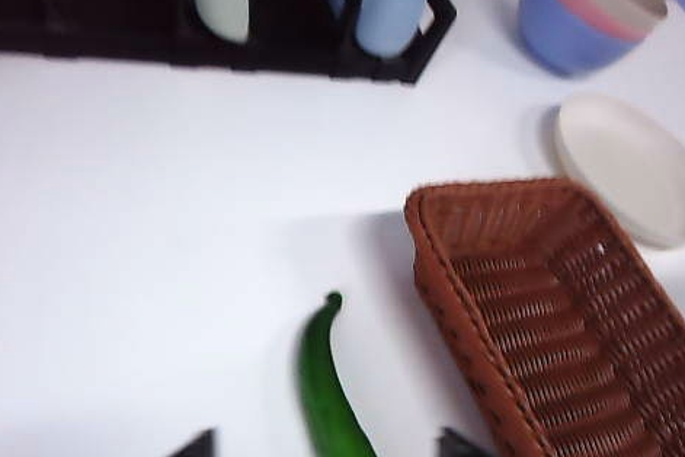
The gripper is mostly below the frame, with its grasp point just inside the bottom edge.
Are the gripper fingertips closer than 0.15 m to the cucumber? True or false?
Answer:
false
Are the gripper fingertips closer than 0.9 m to the basket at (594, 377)? True or false?
Answer:
true
